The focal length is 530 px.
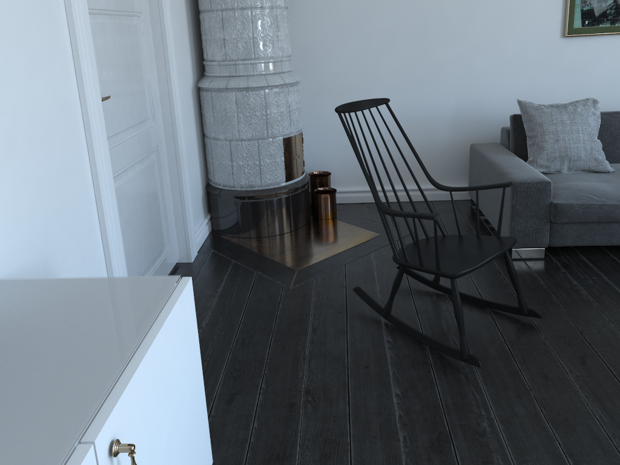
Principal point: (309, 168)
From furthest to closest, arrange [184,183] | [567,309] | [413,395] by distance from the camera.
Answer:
1. [184,183]
2. [567,309]
3. [413,395]

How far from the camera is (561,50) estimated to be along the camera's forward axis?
153 inches

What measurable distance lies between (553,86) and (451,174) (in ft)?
3.20

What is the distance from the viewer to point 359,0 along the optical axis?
3.88m

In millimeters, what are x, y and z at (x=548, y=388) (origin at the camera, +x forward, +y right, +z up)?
(2029, 909, -835)

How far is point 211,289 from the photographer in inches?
116

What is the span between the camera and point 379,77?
13.2ft

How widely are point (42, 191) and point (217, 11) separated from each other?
1.97 m

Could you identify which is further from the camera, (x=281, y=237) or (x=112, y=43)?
(x=281, y=237)

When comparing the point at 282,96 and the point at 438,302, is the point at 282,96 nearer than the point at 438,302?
No

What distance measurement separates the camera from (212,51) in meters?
3.47

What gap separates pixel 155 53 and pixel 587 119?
2714 mm

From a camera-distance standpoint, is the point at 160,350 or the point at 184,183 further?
the point at 184,183

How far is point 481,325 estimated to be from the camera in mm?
2468

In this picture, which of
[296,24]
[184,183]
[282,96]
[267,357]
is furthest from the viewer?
[296,24]

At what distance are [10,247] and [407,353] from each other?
1.59m

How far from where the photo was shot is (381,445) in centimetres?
179

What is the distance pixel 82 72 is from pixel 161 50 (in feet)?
3.43

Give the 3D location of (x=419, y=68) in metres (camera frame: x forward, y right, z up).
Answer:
(3.98, 0.82, 0.75)

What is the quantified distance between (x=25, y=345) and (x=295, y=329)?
8205 millimetres

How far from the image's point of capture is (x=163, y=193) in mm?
3059

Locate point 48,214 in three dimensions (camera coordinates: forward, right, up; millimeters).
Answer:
(1769, -869, -150)

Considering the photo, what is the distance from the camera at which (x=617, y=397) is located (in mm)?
1962
